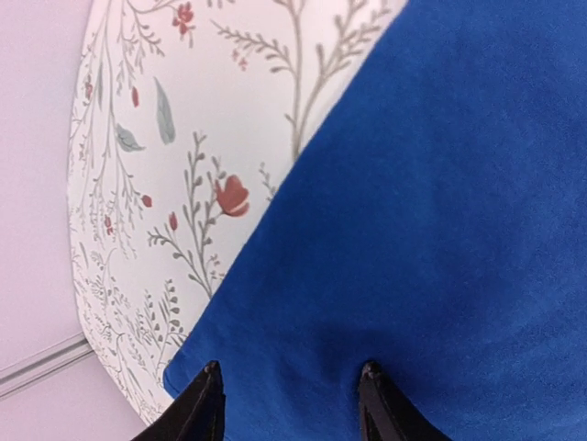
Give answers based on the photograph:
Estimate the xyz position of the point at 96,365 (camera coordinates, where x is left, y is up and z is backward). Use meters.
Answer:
(0.301, -0.231, -0.383)

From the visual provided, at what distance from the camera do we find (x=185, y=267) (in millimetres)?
138

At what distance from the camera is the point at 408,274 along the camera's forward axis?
0.078 m

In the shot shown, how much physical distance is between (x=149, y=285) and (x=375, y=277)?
5.39 inches

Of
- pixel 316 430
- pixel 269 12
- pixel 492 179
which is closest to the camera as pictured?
pixel 492 179

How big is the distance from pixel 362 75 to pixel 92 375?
0.518 metres

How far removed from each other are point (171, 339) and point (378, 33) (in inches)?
7.34

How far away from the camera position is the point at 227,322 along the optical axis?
0.129 m

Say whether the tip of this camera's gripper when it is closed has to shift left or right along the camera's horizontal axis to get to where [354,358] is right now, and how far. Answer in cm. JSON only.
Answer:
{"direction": "right", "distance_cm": 2.0}

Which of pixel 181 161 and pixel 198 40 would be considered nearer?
pixel 198 40

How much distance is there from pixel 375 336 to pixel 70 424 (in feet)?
1.546

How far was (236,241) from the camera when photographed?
0.113 m

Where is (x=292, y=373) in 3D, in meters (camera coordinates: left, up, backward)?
(0.000, -0.062, -0.114)

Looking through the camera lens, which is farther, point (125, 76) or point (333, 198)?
point (125, 76)

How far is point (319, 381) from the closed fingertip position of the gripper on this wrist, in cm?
1.9

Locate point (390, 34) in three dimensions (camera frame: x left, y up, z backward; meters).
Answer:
(-0.024, 0.044, -0.064)

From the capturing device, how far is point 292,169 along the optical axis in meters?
0.090

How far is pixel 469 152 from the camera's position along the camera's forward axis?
62 millimetres

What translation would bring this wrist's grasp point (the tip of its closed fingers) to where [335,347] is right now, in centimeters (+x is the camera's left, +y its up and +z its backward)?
(-1.4, 0.9, -0.5)

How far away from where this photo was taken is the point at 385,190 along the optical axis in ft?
0.249

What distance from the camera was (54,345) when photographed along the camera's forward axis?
0.342 meters

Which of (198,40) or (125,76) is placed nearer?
(198,40)

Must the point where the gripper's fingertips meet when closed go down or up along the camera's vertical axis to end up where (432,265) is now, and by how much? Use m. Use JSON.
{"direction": "up", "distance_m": 0.040}

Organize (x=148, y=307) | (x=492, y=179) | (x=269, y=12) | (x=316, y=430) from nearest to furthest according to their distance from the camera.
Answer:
(x=492, y=179)
(x=269, y=12)
(x=316, y=430)
(x=148, y=307)

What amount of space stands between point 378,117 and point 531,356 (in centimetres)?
7.6

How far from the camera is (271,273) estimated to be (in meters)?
0.106

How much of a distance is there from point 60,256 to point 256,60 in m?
0.312
